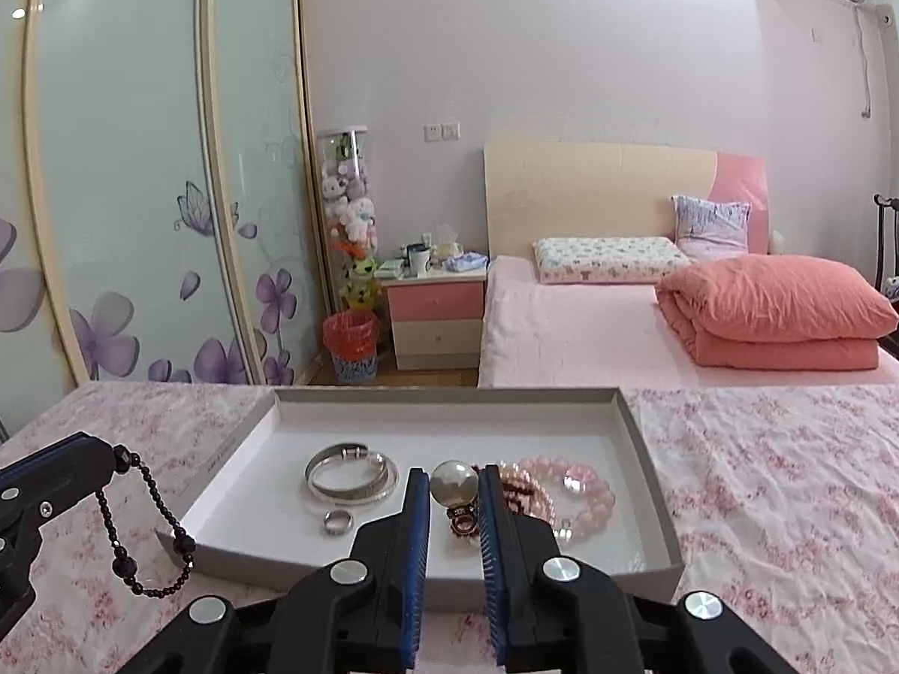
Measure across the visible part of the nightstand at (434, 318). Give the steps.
Physical span ≈ 45.5 cm
Edge pixels: (433, 271), (436, 368)
Span in the image = √((436 − 433)² + (368 − 271)²) = 97 px
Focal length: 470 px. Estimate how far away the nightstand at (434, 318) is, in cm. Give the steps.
Depth = focal length × physical span ÷ span in the image = 470 × 45.5 ÷ 97 = 220.5 cm
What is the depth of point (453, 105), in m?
2.01
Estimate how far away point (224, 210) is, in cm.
144.9
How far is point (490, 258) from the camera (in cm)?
219.9
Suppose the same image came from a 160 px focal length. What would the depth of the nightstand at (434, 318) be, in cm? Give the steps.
Depth = focal length × physical span ÷ span in the image = 160 × 45.5 ÷ 97 = 75.1 cm
